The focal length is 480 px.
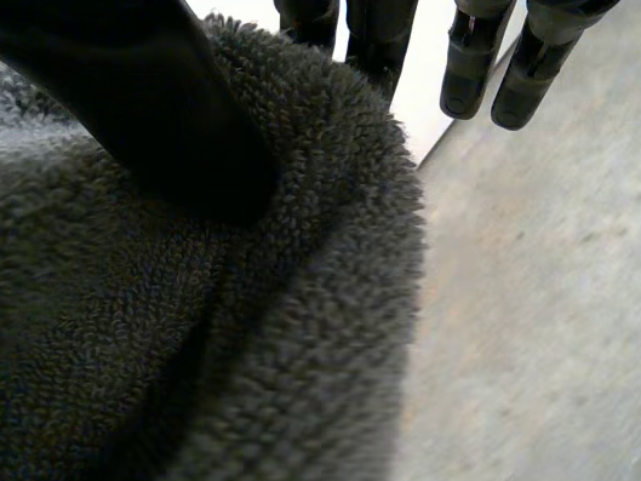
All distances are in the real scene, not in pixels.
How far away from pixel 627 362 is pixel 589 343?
0.157 feet

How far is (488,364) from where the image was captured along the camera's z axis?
66.7cm

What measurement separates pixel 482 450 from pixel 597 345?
196mm

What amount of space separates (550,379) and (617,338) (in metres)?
0.095

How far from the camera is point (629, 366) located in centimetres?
56.1

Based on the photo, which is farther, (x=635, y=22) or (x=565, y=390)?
(x=635, y=22)

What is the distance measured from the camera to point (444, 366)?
0.707 m

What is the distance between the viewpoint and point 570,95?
884 mm

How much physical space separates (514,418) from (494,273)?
233 mm

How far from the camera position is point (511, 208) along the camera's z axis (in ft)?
2.657

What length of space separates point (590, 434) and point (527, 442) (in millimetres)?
71

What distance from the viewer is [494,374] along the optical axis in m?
0.653

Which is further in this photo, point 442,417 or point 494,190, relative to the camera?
point 494,190

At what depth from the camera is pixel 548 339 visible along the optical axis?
63.9cm

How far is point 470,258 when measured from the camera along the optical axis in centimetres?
79.9

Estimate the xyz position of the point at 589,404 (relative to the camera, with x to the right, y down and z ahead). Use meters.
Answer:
(0.321, 0.195, 0.562)

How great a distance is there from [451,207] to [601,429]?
458 mm

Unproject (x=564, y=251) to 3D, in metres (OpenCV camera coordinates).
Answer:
(0.360, 0.016, 0.705)

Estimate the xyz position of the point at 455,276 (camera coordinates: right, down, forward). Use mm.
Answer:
(224, 61, 797)

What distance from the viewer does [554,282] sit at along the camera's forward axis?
0.683m
